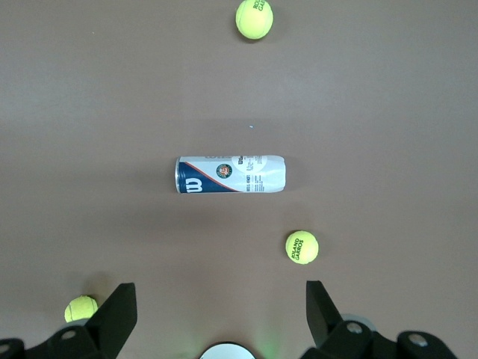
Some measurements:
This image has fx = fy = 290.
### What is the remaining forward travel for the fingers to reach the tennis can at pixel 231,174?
392 mm

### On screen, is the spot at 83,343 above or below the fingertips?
below

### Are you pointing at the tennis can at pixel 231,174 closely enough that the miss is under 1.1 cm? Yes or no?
no

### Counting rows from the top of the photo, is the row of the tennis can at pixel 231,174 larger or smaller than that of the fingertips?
smaller

